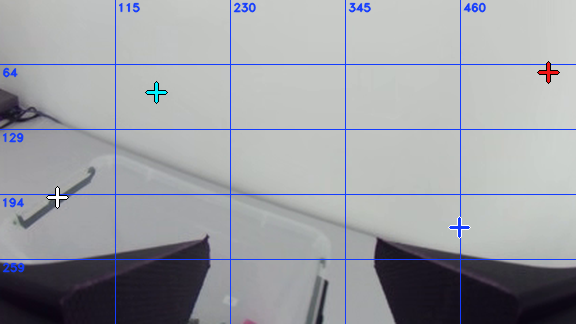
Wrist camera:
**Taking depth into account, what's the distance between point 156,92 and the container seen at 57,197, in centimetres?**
39.8 centimeters

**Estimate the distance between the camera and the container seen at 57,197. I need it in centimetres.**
25.6 centimeters

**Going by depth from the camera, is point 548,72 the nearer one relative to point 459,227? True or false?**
true

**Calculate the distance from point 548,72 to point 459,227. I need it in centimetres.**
37.3 centimeters

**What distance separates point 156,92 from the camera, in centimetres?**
60.7 centimeters

